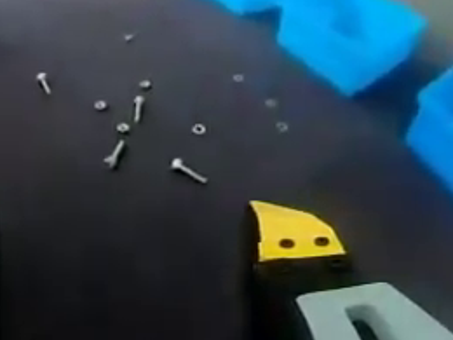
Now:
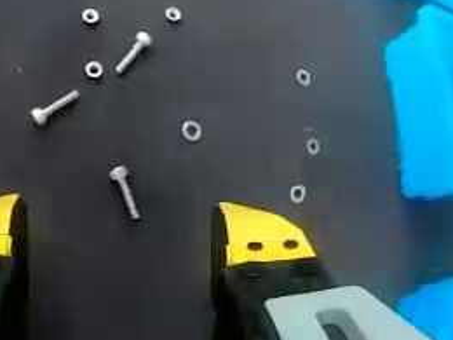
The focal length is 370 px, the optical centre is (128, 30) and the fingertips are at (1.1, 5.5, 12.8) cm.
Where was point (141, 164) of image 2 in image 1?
[184, 156]
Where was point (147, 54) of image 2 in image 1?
[145, 108]
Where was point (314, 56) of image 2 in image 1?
[239, 64]
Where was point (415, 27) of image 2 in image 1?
[284, 17]
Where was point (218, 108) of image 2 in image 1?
[205, 114]
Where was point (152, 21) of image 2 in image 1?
[136, 92]
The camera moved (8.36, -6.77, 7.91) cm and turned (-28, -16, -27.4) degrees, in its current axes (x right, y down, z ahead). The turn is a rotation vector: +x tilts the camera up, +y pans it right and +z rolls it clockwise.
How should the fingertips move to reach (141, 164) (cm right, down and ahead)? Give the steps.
In image 1: (184, 156)
Lens distortion: small
With the camera's turn undone = (184, 156) rotated by (28, 16, 27.4) degrees = (265, 15)
Parallax in y = 15 - 164 = -149 px
Pixels from centre = 15 - 30 = -15 px
Depth = (focal length * move down - pixels from centre * move ahead) / parallax = (370 * (-6.77) - (-15) * 7.91) / (-149) = (-2504.9 - (-118.65)) / (-149) = -2386.25 / (-149) = 16.0 cm
Right of the camera ~ 0.6 cm
Down from the camera ~ 6.0 cm
From the fingertips = (right, down, depth) - fingertips = (0.6, 6.0, 16.0) - (1.1, 5.5, 12.8) = (-0.5, 0.5, 3.2) cm
If I closed now, would that point be between the fingertips? no
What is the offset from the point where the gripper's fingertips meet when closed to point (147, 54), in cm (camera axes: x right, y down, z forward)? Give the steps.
In image 1: (145, 108)
Lens distortion: small
With the camera's turn undone = (145, 108) rotated by (28, 16, 27.4) degrees = (256, -46)
Parallax in x = 256 - 147 = 109 px
Pixels from centre = 256 - 128 = 128 px
Depth = (focal length * move right - pixels from centre * move ahead) / parallax = (370 * 8.36 - 128 * 7.91) / 109 = (3093.2 - 1012.48) / 109 = 2080.72 / 109 = 19.1 cm
Right of the camera = (x - centre x) * depth / focal length = (147 - 128) * 19.1 / 370 = 1.0 cm
Down from the camera = (y - centre y) * depth / focal length = (54 - 30) * 19.1 / 370 = 1.2 cm
From the fingertips = (right, down, depth) - fingertips = (1.0, 1.2, 19.1) - (1.1, 5.5, 12.8) = (-0.1, -4.3, 6.3) cm
If I closed now, would that point be between the fingertips? no
